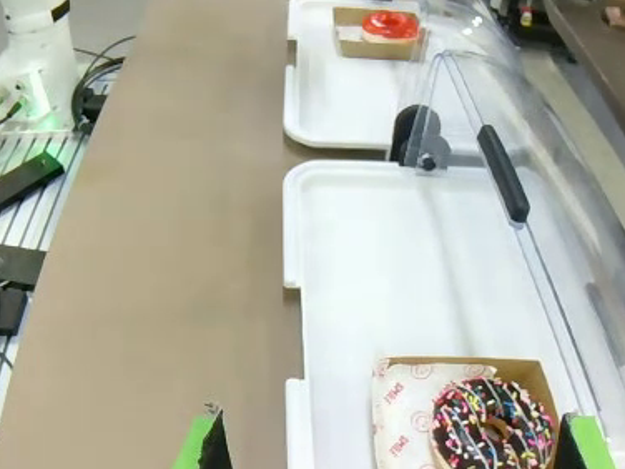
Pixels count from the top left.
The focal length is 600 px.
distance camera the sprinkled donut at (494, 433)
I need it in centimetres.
~40.3 centimetres

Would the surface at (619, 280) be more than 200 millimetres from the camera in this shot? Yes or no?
yes

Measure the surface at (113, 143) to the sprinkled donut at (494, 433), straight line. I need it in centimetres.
~54.7 centimetres

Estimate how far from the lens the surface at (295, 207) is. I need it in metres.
~0.601 metres

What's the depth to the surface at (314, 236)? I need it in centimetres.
~59.6 centimetres

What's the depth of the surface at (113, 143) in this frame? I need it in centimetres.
~70.8 centimetres

